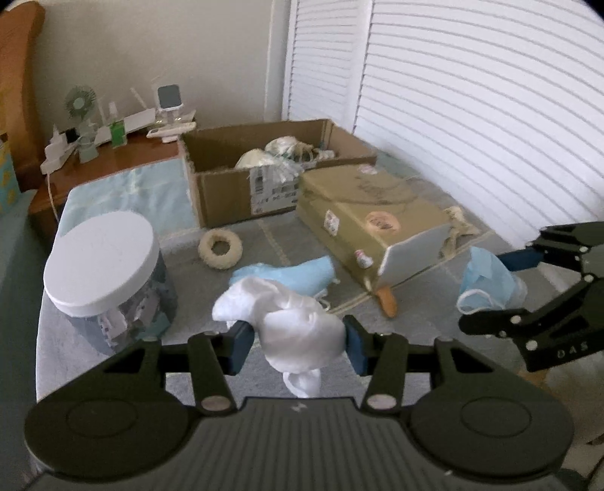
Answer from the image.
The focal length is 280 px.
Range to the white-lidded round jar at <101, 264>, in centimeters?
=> 15.4 centimeters
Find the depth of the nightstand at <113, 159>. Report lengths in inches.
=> 21.9 inches
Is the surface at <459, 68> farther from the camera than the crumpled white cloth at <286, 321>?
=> yes
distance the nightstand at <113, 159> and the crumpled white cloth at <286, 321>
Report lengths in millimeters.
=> 676 millimeters
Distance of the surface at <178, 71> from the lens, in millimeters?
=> 717 millimeters
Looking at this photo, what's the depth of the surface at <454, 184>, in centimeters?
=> 40.8 centimeters
